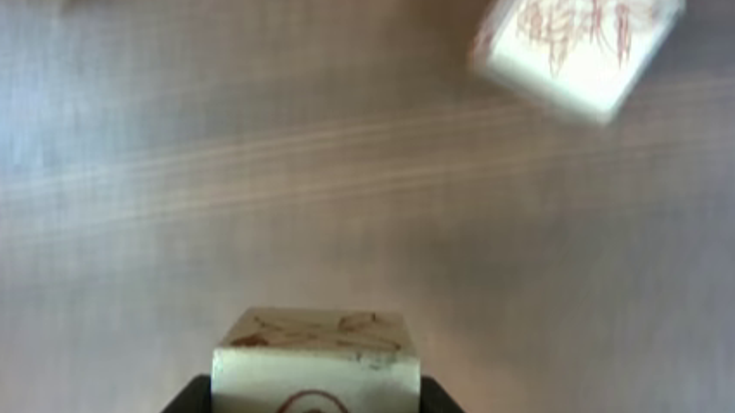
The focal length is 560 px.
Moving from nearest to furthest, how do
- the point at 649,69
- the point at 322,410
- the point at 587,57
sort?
the point at 322,410 < the point at 587,57 < the point at 649,69

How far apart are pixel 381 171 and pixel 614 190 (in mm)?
64

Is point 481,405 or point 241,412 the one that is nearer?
point 241,412

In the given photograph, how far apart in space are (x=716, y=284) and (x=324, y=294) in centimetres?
11.1

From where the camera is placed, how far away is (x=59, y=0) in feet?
0.472

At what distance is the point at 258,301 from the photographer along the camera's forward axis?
0.166 meters

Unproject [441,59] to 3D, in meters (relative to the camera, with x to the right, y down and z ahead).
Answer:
(0.020, -0.040, 0.153)

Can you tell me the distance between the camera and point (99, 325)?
167 mm

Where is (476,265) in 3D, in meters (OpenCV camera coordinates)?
(0.031, 0.017, 0.164)

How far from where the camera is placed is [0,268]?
0.164 metres

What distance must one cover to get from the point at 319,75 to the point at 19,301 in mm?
117

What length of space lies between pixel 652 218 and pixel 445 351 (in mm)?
69

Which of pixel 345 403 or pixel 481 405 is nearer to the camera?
pixel 345 403

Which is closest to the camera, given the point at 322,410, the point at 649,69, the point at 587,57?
the point at 322,410

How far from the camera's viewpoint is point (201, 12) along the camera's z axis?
0.150 m

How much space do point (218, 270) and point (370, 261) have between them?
45 millimetres

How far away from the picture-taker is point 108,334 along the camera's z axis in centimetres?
16.8

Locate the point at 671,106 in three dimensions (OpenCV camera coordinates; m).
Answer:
(0.081, -0.027, 0.157)

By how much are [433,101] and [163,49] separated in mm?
77

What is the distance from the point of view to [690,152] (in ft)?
0.522

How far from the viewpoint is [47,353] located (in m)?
0.169

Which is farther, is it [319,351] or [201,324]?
[201,324]

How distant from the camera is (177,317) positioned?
6.57 inches
